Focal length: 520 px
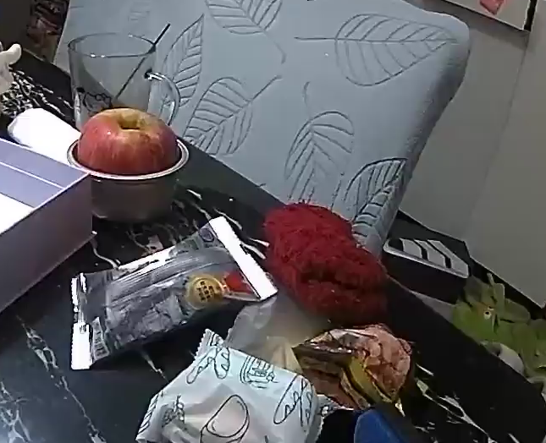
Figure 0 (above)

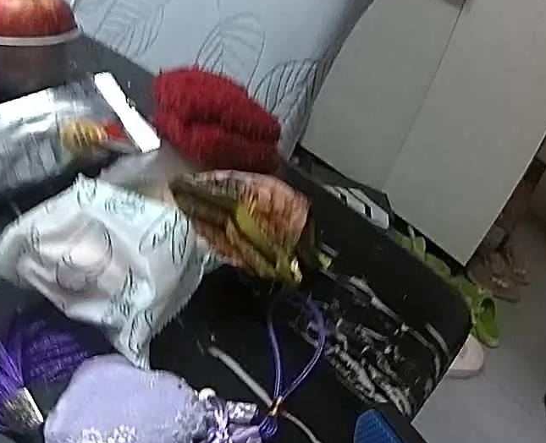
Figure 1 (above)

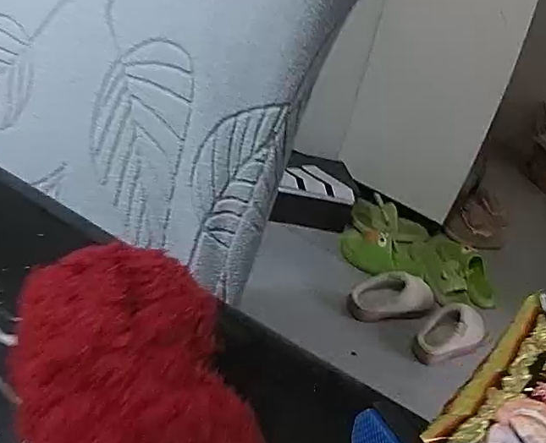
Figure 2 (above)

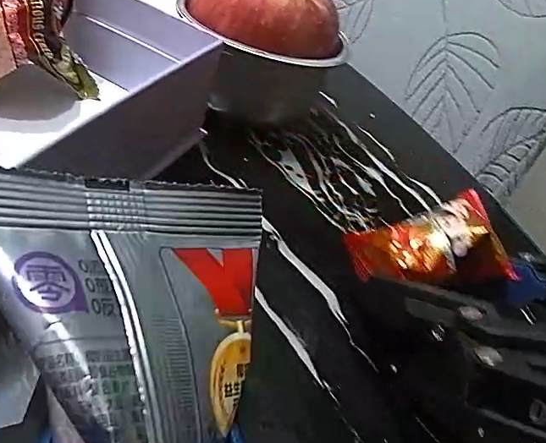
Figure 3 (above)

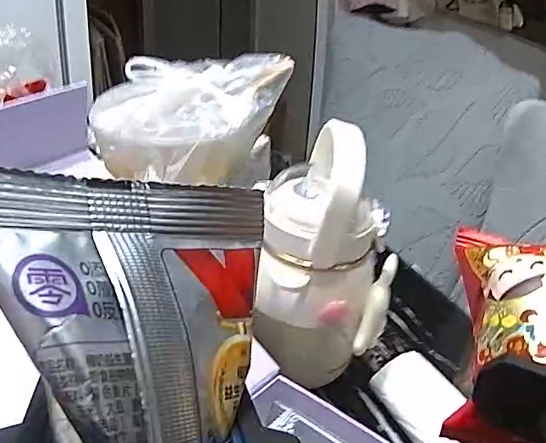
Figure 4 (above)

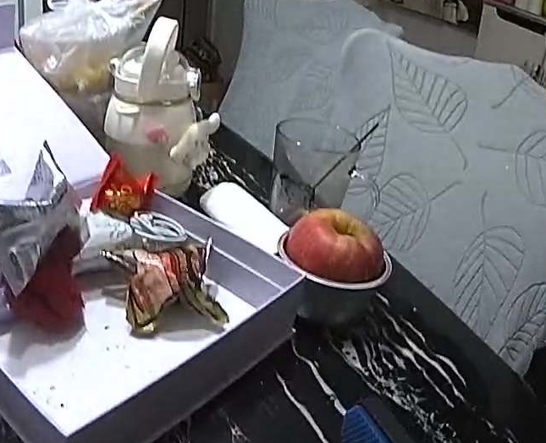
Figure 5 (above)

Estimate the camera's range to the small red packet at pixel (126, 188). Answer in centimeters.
42.8 cm
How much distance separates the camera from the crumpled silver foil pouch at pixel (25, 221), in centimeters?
31.5 cm
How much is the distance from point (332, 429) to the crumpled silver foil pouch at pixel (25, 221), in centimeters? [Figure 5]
25.3 cm
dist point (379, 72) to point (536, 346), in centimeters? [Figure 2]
133.7 cm
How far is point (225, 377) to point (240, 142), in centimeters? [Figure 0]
42.3 cm
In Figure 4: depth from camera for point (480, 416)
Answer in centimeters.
11.3 cm
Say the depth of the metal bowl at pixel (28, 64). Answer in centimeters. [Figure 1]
33.4 cm
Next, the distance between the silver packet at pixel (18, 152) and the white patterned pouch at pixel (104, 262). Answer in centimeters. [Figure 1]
10.2 cm
